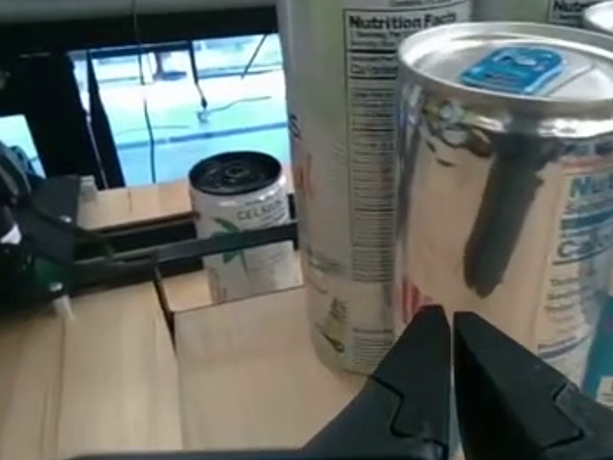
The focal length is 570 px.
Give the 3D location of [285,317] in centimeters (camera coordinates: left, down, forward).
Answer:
(0.8, 3.8, 25.1)

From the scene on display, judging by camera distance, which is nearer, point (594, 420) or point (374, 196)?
point (594, 420)

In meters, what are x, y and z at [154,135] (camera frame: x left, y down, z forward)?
(0.695, -0.445, 2.835)

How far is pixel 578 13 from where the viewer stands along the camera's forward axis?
0.150 metres

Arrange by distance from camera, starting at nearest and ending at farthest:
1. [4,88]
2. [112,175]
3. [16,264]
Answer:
[16,264] → [4,88] → [112,175]

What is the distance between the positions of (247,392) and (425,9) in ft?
0.489

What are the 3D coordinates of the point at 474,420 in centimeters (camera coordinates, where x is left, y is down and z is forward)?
(-2.5, 2.8, 8.1)

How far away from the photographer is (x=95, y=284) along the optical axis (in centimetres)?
51.8

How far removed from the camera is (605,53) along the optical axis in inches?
4.44

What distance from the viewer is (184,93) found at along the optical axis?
3.281 m

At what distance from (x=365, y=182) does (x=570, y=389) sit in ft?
0.356

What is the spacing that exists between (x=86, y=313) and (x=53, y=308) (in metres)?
0.030

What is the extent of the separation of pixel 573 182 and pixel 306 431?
0.445 ft

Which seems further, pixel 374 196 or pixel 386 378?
pixel 374 196

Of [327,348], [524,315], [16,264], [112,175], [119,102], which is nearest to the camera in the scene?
[524,315]

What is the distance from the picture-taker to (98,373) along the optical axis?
17.34 inches

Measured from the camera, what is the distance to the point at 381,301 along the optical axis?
19.3 cm

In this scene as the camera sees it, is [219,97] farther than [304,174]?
Yes

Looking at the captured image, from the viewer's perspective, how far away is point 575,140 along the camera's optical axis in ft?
0.318

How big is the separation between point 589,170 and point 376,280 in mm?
97

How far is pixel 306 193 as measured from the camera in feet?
0.603

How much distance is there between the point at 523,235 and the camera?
10.8 cm

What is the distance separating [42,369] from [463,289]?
405 mm
